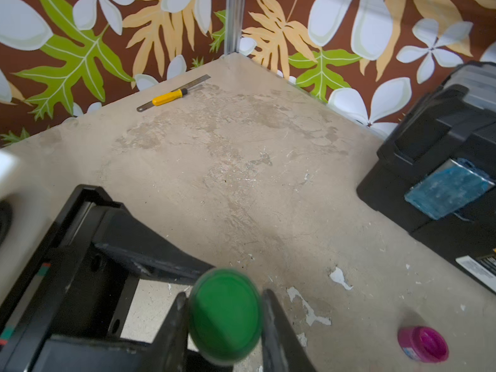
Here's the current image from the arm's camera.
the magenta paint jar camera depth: 9.6 inches
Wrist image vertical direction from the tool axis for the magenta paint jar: down
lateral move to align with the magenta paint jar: right by 9.1 inches
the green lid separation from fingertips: 0.4 inches
